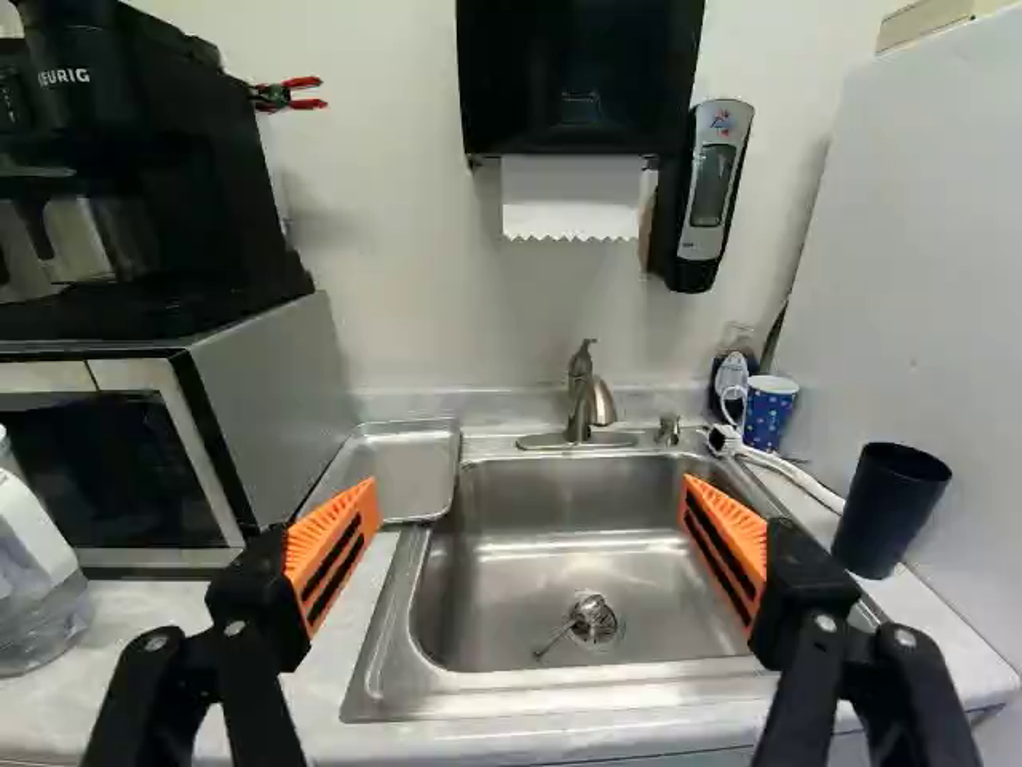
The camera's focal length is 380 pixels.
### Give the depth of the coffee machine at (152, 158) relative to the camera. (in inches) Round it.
17 in

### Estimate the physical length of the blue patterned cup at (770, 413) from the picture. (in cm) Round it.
15 cm

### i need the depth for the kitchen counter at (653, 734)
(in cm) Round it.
36 cm

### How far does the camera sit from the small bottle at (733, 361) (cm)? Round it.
79 cm

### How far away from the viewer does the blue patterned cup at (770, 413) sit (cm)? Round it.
73 cm

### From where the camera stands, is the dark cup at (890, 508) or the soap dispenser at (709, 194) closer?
the dark cup

